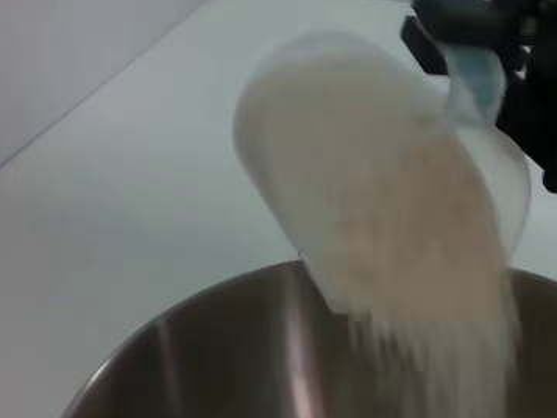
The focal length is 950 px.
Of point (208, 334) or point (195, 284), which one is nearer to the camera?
point (208, 334)

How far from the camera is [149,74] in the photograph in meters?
0.689

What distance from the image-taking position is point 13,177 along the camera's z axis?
0.573m

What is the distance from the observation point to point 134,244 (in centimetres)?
51.7

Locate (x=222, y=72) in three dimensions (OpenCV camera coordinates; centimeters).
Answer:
(-4.0, -9.8, 69.1)

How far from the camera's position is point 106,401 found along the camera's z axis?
0.306 metres

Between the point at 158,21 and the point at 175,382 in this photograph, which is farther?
the point at 158,21

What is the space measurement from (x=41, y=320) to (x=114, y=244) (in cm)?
6.8

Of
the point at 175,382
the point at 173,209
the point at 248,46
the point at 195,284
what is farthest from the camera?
the point at 248,46

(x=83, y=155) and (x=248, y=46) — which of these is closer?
(x=83, y=155)

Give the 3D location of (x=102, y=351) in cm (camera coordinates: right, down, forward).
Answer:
(-8.3, 6.7, 44.6)

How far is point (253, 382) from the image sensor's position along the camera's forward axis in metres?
0.354

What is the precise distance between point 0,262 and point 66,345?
80 mm

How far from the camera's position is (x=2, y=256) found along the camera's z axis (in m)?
0.508

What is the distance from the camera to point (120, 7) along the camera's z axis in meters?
0.671

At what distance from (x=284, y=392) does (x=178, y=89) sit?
1.154 ft

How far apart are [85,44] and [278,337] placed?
0.348 m

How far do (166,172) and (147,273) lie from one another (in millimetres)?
101

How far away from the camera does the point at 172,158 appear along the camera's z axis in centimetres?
59.2

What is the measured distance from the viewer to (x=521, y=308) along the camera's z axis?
35.7 cm

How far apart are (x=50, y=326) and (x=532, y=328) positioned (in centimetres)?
23.1

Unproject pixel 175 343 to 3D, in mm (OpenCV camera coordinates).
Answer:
(-36, 48, 333)

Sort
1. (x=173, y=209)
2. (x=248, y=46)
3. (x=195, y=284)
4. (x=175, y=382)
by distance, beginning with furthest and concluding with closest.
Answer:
(x=248, y=46) → (x=173, y=209) → (x=195, y=284) → (x=175, y=382)
